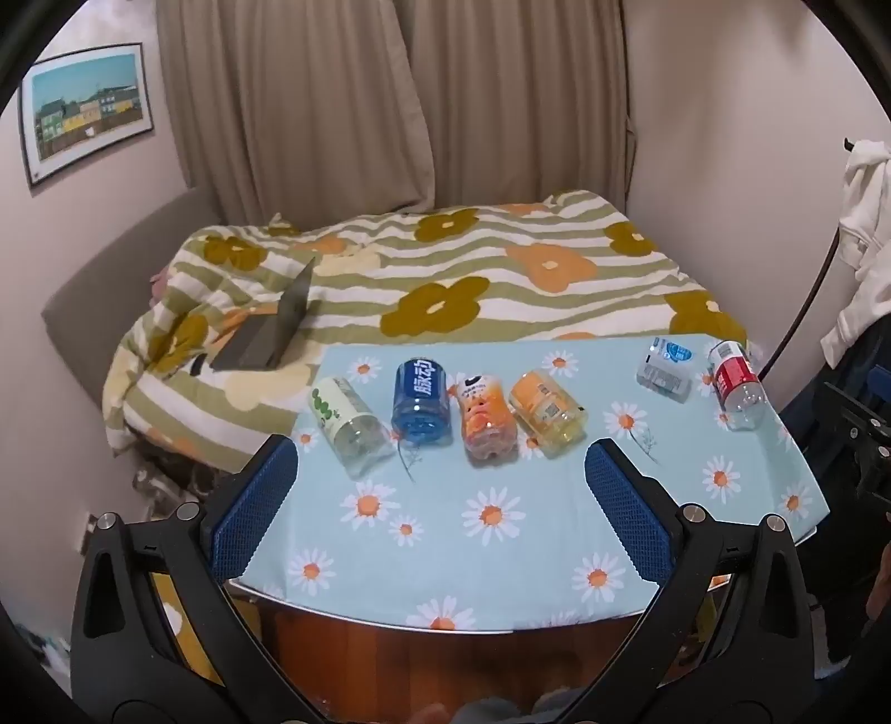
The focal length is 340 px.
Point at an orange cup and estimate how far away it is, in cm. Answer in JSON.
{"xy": [485, 417], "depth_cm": 35.1}
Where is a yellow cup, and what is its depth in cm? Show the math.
Pixel: (549, 411)
Edge pixels: (527, 426), (569, 394)
Size in pixels = √((569 − 527)² + (426 − 394)²) = 53 px
Actual size ≈ 5.9 cm
Distance = focal length × actual size ÷ size in pixels = 340 × 5.9 ÷ 53 = 37.8 cm
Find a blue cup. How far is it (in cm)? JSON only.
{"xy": [421, 403], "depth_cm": 37.3}
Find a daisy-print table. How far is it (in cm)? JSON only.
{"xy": [502, 563], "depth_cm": 28.0}
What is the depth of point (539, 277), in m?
0.981
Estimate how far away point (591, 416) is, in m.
0.400
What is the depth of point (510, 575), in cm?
26.8
